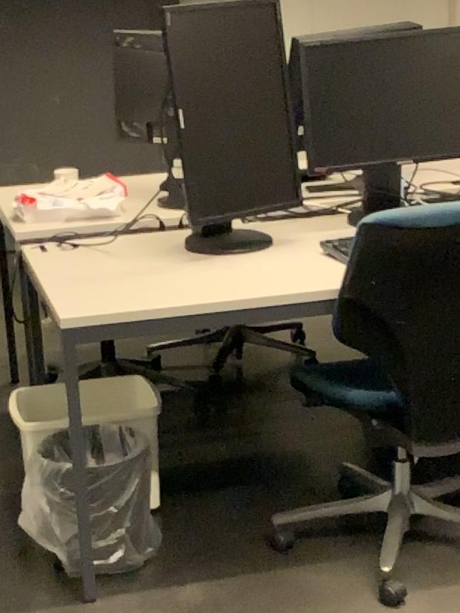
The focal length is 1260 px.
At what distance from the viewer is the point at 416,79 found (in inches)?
140

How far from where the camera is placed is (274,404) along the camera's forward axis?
4.28 m

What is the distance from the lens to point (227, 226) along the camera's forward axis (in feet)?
11.5

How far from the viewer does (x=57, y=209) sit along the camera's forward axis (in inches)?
152

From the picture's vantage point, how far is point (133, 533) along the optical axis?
318 cm

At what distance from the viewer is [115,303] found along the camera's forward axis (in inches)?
117

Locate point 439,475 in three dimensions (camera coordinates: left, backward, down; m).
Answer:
(-0.61, -3.66, 0.49)

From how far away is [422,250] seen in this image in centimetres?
288

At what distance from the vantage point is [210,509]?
11.5 feet

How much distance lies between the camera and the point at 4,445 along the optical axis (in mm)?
4047

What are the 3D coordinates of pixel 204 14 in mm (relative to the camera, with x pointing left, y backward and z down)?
(67, -3293, -756)
